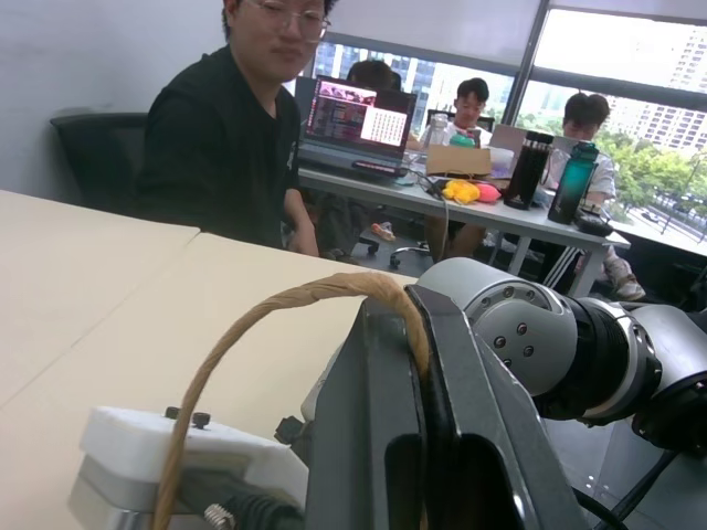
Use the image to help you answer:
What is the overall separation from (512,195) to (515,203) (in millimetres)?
22

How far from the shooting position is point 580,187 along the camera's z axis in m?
1.06

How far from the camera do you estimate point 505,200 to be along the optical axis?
3.744ft

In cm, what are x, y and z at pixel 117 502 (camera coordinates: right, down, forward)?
(-6.9, 7.0, 12.8)

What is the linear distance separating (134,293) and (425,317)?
0.53 metres

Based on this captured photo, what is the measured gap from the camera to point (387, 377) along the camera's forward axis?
0.206 ft

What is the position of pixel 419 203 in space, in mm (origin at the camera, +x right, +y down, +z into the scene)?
(164, -158, 1087)

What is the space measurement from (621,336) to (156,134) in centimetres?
84.6

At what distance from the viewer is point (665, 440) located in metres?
0.25

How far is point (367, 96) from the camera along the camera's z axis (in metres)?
1.29

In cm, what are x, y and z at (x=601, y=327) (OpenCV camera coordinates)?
(13.1, 3.2, 22.8)

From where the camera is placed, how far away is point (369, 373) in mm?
63

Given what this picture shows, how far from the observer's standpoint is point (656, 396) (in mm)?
242

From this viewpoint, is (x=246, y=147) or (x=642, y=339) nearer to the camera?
(x=642, y=339)

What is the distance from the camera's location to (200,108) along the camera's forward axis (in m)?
0.82

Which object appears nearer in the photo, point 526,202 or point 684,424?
point 684,424

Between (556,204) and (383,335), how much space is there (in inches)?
44.92

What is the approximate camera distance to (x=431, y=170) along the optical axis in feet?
3.89

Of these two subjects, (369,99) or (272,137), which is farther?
(369,99)

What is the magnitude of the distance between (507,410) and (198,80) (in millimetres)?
917

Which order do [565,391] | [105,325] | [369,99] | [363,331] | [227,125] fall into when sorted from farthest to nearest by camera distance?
[369,99] > [227,125] > [105,325] > [565,391] > [363,331]

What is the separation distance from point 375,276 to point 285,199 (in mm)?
1012

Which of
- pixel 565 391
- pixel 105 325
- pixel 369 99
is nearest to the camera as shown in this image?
pixel 565 391
